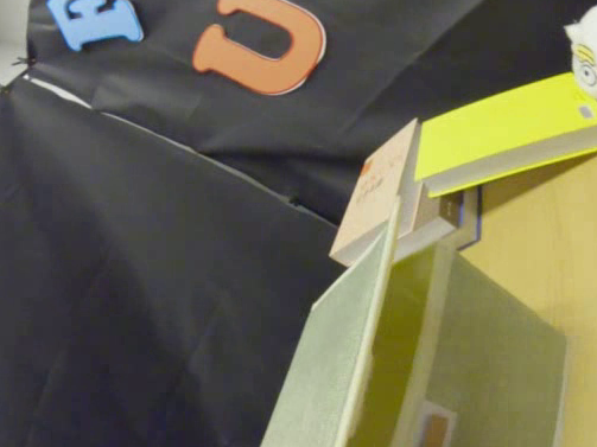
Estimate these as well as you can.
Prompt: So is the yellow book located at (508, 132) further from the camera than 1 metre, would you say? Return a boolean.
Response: false

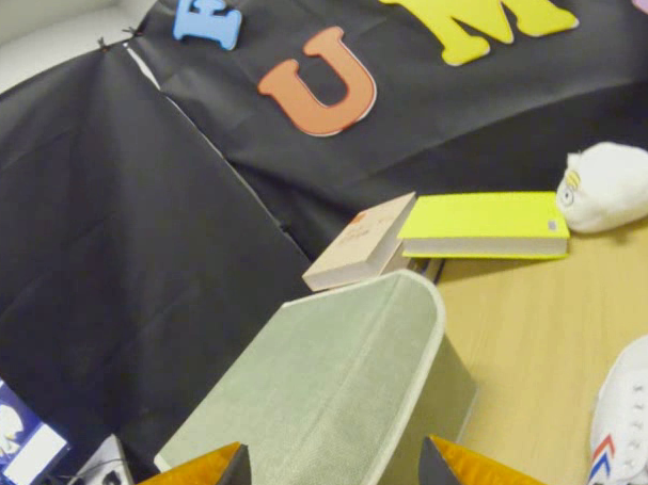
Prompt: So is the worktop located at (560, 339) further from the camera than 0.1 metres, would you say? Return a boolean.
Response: true

